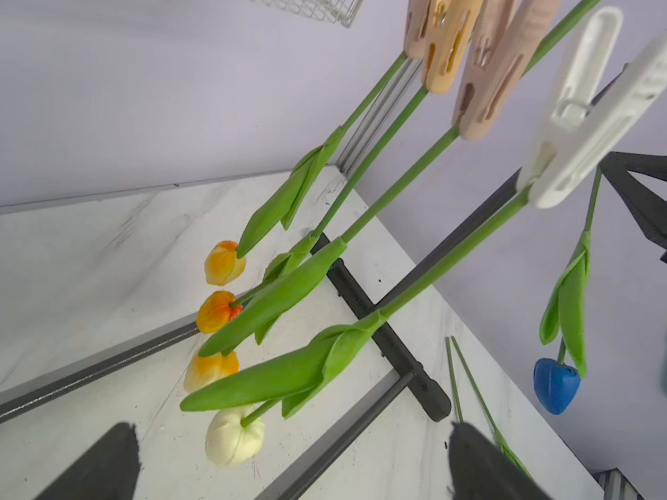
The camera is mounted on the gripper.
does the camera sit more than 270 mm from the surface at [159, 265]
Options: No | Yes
Yes
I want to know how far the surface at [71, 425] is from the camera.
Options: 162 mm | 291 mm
291 mm
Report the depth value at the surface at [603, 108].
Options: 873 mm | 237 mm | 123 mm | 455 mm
123 mm
